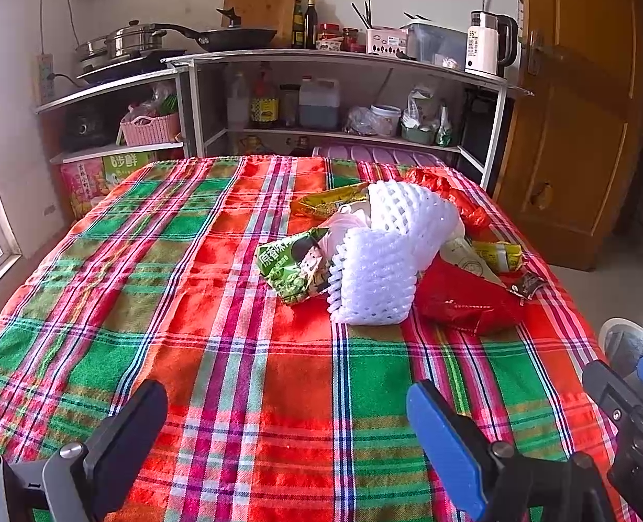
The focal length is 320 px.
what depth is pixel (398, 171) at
approximately 0.502 m

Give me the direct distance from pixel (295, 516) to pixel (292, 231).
approximately 0.263 m

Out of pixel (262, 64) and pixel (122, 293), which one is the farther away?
pixel (262, 64)

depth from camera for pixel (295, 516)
approximately 0.119 m

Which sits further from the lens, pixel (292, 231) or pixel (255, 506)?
pixel (292, 231)

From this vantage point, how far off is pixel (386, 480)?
approximately 0.138 m

